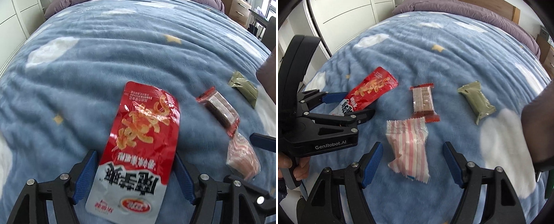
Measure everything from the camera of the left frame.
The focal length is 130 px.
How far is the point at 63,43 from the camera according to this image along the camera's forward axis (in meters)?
0.208

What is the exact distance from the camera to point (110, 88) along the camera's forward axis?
0.450 feet

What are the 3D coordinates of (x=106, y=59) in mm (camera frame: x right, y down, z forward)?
(-43, -75, 164)

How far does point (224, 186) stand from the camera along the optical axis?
6.2cm

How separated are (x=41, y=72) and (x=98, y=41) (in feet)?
0.381

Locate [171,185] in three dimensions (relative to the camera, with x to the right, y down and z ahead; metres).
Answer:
(0.030, 0.063, 0.092)

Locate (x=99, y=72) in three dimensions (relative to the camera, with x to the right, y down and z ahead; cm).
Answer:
(-4.8, -5.1, 14.9)

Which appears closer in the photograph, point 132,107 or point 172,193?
point 172,193

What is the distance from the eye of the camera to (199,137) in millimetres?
110

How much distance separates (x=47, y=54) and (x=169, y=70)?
24.3 cm

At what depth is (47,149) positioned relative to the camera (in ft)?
0.342

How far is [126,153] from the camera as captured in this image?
0.102m

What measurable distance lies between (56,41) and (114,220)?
1.163 feet

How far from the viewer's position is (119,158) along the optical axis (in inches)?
3.94

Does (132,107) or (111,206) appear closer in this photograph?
(111,206)

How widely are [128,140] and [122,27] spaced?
238mm

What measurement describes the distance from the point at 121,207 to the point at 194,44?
0.257 meters

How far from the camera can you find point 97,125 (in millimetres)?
117

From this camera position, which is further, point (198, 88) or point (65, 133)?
point (198, 88)

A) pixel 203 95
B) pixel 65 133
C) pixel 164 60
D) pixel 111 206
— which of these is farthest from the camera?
pixel 164 60

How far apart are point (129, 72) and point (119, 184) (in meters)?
0.123

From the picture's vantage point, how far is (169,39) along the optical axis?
7.44 inches

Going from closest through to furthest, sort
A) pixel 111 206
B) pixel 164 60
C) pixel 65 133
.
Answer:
pixel 111 206 < pixel 65 133 < pixel 164 60
